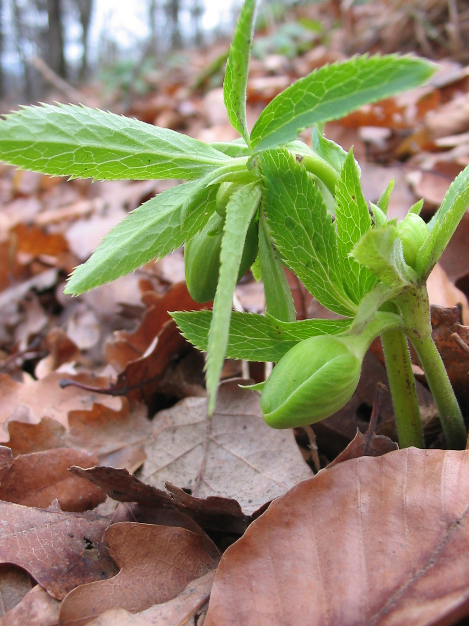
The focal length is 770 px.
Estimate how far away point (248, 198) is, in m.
0.140
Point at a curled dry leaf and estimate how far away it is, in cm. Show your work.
Location: (168, 498)
Endpoints: (70, 469), (248, 522)
Size in the image = √((248 − 70)² + (522 − 469)²) = 186 px
Real size ≈ 3.9 cm
Depth = focal length × real size / size in the image = 770 × 3.9 / 186 = 16.1 cm
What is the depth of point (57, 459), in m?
0.183
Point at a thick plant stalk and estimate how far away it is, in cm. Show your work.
Location: (402, 389)
Endpoints: (392, 330), (416, 447)
Size in the image = √((416 − 392)² + (447 − 330)²) = 119 px
Real size ≈ 2.4 cm
Depth = focal length × real size / size in the image = 770 × 2.4 / 119 = 15.5 cm
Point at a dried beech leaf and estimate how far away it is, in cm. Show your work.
Location: (223, 450)
Endpoints: (151, 437), (309, 469)
Size in the image = √((309 − 151)² + (469 − 437)²) = 161 px
Real size ≈ 3.9 cm
Depth = focal length × real size / size in the image = 770 × 3.9 / 161 = 18.7 cm
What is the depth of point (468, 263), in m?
0.218
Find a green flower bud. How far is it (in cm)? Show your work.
Location: (311, 382)
Endpoints: (264, 419), (366, 347)
Size in the image = √((366 − 264)² + (419 − 347)²) = 125 px
Real size ≈ 2.1 cm
Depth = focal length × real size / size in the image = 770 × 2.1 / 125 = 12.9 cm
